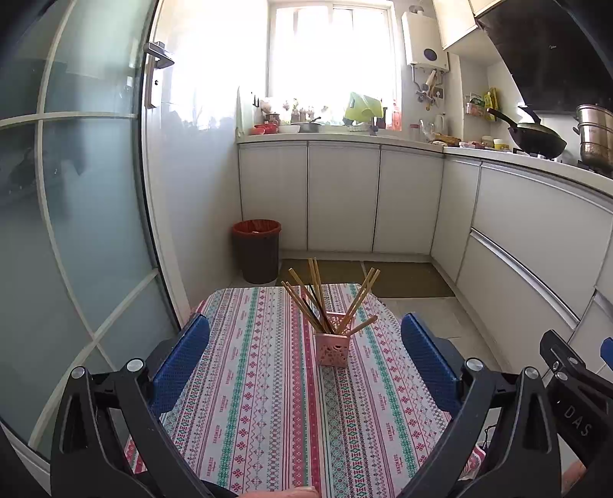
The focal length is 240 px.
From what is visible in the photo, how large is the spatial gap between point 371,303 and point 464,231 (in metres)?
0.719

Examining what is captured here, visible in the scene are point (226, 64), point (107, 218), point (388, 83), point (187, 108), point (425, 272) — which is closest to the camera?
point (107, 218)

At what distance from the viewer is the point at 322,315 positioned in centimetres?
47.7

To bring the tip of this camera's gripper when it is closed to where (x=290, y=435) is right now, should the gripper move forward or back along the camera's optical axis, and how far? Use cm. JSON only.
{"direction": "forward", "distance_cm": 19.2}

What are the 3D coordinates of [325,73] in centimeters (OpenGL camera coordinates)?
(14.8, 144.4, -152.9)

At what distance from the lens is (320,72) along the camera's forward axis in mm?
1530

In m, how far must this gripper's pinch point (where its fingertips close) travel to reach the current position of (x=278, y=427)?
0.356

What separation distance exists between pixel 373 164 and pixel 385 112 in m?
0.717

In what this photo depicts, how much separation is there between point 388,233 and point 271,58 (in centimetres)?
172.7

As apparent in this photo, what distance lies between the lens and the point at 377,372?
1.487 feet

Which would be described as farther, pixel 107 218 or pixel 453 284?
pixel 453 284

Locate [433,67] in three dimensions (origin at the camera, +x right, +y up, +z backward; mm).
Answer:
(984, 1415, -1216)

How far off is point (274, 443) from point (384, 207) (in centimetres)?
127.2

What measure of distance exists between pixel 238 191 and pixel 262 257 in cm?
43.1

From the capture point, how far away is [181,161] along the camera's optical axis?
2.289 ft

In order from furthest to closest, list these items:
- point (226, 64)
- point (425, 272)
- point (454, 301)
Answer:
1. point (425, 272)
2. point (454, 301)
3. point (226, 64)

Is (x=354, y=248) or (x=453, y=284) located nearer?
(x=453, y=284)

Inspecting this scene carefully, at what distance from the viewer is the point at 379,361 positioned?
1.591ft

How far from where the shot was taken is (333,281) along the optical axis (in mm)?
1296

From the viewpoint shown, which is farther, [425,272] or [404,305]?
[425,272]

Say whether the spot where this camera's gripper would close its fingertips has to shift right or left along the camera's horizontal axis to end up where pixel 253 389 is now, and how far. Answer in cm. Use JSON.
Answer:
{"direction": "left", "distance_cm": 10.8}

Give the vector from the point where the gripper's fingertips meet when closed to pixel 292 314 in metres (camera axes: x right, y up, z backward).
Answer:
(-0.040, -0.143, -0.510)

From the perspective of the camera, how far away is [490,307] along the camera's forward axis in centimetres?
74.1

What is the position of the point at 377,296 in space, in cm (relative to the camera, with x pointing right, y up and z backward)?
(36.1, -23.3, -115.8)

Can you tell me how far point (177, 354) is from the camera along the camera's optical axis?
0.078 m

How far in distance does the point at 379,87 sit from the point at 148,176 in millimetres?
1844

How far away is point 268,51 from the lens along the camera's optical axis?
4.805ft
